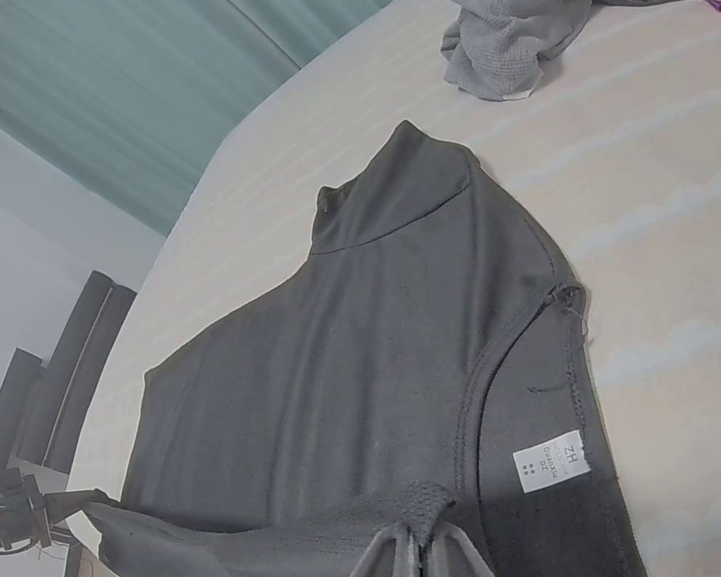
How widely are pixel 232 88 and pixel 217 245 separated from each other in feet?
4.411

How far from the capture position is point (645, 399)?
0.130 metres

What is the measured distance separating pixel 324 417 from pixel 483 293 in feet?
0.451

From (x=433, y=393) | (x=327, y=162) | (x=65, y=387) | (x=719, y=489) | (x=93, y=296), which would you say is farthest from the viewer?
(x=93, y=296)

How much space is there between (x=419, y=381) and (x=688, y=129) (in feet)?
0.772

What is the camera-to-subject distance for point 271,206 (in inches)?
22.44

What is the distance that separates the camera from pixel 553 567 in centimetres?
11.5

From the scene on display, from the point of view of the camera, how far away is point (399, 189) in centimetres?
33.3

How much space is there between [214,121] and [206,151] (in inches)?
8.65

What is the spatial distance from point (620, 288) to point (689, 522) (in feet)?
0.377

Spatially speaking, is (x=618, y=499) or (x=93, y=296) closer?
(x=618, y=499)

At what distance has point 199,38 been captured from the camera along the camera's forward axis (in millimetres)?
1458

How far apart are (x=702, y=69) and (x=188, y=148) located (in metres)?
2.224

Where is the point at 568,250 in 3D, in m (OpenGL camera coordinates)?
(0.118, 0.024, -0.196)

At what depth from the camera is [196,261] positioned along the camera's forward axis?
725 millimetres

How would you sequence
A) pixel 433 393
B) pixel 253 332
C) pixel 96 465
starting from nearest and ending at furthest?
pixel 433 393 < pixel 253 332 < pixel 96 465

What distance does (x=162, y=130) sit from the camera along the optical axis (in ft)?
6.165

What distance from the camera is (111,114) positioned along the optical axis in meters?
1.808

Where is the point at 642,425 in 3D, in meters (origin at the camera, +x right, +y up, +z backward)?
(0.119, -0.056, -0.125)

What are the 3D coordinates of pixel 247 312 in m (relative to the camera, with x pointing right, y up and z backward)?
(-0.126, -0.025, -0.415)

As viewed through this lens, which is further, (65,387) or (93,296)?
(93,296)

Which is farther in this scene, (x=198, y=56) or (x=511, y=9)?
(x=198, y=56)

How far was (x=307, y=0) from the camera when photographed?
1293 mm
